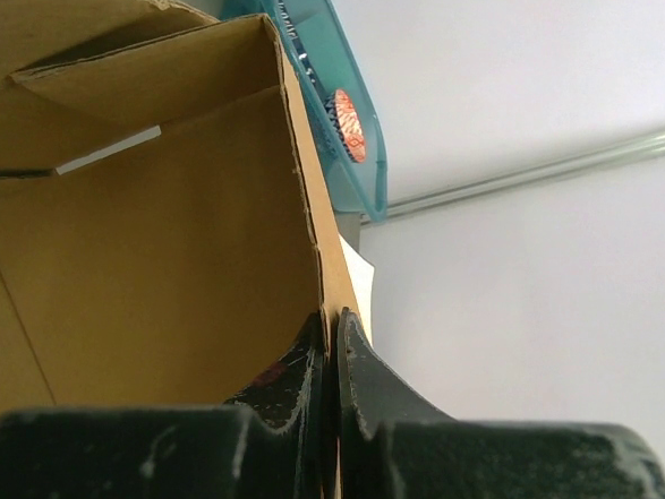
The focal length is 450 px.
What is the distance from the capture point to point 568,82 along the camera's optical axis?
2.260 feet

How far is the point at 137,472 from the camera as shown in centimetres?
3.0

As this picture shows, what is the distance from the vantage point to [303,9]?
0.628 meters

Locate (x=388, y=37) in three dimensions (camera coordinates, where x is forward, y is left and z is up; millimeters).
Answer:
(666, -83, 316)

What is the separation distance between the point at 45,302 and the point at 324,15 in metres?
0.573

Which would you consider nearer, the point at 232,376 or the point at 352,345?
the point at 352,345

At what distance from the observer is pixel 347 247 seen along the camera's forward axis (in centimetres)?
67.3

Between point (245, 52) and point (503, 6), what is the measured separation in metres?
0.613

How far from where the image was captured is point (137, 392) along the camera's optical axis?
0.659ft

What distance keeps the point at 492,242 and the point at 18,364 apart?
0.697m

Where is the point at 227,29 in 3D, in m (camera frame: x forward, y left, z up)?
(0.129, 0.030, 0.063)

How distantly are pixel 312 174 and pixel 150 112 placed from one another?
0.069m

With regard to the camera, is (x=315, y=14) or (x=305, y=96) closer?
(x=305, y=96)

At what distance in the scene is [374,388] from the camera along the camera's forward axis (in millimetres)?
85

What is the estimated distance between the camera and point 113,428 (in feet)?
0.107

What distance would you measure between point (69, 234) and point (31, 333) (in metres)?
0.055

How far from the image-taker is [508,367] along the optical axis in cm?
61.1

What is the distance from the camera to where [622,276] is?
62.6cm

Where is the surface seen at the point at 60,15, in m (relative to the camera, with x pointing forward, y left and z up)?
(0.114, 0.069, 0.059)

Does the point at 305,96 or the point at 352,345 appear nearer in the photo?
the point at 352,345

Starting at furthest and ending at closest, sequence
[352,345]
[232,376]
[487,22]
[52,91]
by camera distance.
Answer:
[487,22] > [232,376] > [52,91] > [352,345]

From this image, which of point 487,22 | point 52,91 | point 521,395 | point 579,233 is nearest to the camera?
point 52,91

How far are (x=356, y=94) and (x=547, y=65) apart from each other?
0.296m
